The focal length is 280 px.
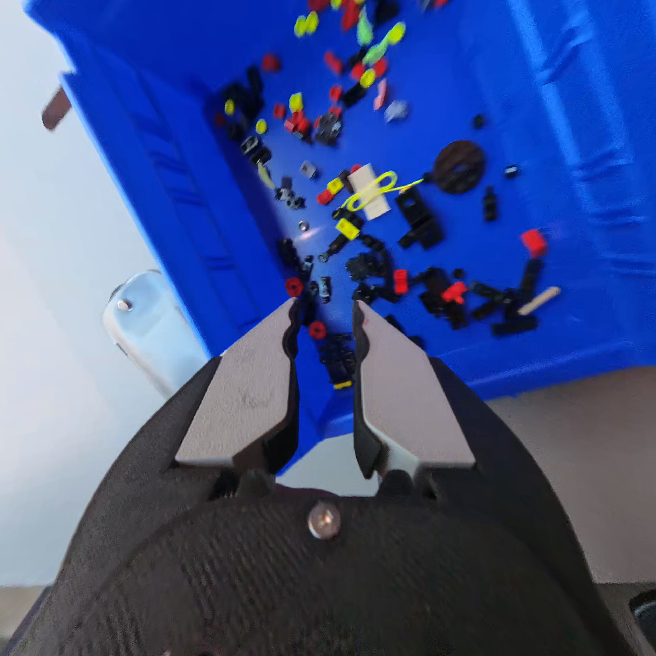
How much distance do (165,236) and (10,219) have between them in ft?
1.095

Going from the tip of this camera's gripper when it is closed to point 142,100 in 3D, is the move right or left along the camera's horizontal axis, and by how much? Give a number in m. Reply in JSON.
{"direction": "left", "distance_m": 0.118}

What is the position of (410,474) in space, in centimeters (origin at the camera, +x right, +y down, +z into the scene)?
(1.9, 3.4, 6.3)

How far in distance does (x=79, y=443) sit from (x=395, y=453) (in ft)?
1.761

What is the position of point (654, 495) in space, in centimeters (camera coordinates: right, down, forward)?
(23.9, 12.2, 20.1)

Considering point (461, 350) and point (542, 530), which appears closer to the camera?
point (542, 530)

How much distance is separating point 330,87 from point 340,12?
0.042 meters

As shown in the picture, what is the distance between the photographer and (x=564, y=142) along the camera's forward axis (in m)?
0.128

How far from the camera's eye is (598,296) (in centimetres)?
14.7

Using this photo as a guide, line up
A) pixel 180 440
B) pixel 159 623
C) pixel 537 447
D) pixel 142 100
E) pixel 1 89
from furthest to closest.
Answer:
1. pixel 1 89
2. pixel 537 447
3. pixel 142 100
4. pixel 180 440
5. pixel 159 623

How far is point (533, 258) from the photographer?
18.2 centimetres

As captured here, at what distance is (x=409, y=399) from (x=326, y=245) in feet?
0.552

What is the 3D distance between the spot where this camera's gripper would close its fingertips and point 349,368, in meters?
0.101

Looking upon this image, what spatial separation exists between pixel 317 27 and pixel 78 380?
1.527ft

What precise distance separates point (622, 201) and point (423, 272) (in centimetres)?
10.3

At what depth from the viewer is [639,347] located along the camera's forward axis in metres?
0.137

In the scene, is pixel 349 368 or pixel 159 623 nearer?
pixel 159 623

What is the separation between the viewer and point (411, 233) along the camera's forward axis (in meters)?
0.197

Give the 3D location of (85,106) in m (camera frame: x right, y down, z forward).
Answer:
(-0.125, -0.114, 0.142)

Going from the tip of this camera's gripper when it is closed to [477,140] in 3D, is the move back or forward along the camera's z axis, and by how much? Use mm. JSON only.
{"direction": "forward", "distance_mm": 24}

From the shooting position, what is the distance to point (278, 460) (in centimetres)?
7.3

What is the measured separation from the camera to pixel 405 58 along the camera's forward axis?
0.177 meters

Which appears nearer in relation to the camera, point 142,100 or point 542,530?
point 542,530

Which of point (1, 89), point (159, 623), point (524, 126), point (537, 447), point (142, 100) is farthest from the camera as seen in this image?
point (1, 89)

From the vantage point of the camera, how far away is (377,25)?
178 mm

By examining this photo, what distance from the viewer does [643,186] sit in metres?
0.103

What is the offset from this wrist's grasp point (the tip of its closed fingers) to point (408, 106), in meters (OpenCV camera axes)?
(0.053, -0.132, 0.030)
